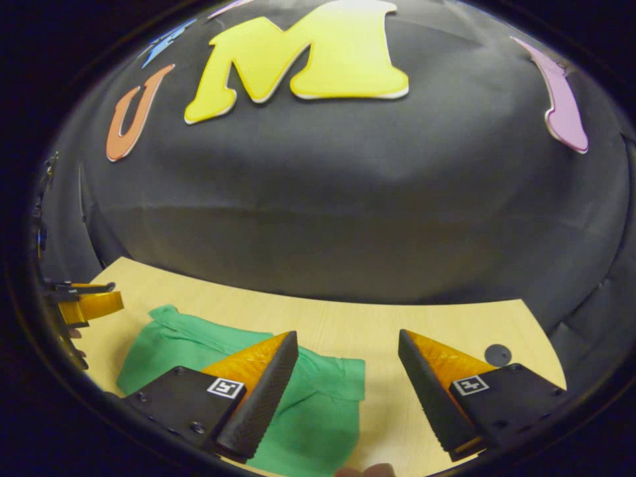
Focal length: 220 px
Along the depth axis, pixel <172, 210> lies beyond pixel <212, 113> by 91mm.
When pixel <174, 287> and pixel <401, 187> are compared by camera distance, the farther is pixel <174, 287>.
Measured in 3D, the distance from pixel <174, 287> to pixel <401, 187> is 484mm.
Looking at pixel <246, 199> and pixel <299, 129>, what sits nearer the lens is pixel <299, 129>.
